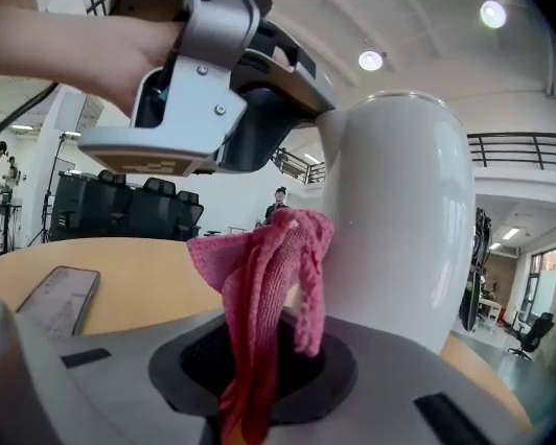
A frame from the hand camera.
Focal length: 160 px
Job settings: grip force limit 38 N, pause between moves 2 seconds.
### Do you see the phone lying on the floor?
No, the phone is on the table.

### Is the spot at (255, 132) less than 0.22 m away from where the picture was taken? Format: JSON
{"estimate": true}

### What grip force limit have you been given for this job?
My grip force limit is 38 N.

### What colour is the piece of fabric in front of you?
The fabric is pinkish red.

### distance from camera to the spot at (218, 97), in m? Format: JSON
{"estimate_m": 0.072}

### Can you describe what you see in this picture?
A pinkish-red cloth stands out in front of a large white rounded object, with a phone on a wooden table, a hand holding a grey and black device above, and a bright, high-ceilinged room behind.

